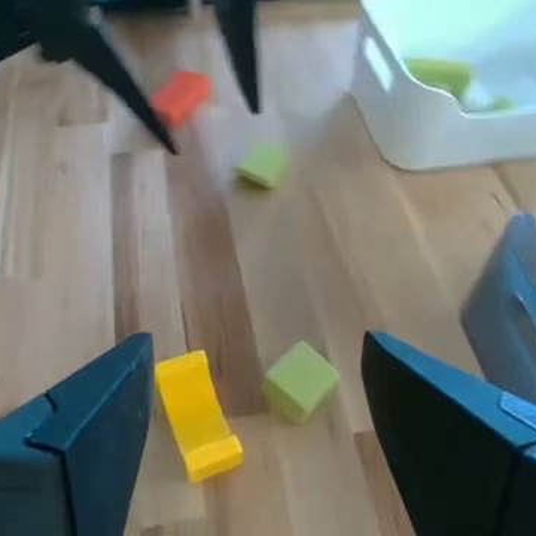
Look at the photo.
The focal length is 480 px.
How far should you strafe to line up with the yellow arch block at (x=210, y=445) in mm? Roughly is fine.
Answer: Left 15mm
How far should you strafe to line up with the green cube at (x=300, y=384) in mm? Roughly is fine.
Answer: Right 34mm
How far should you strafe to line up with the red block at (x=183, y=94) in mm? Roughly is fine.
Answer: Left 42mm
How much more forward travel do the fingers need to be level with the yellow arch block at (x=210, y=445) in mm? Roughly is fine.
Answer: Approx. 113mm
Quick one: depth of the red block at (x=183, y=94) in mm? Roughly is fine.
Answer: Approx. 429mm
Vertical misalignment, gripper frame, to the yellow arch block at (x=210, y=445): how much and which way in mm? Roughly is fine.
Answer: Down 124mm
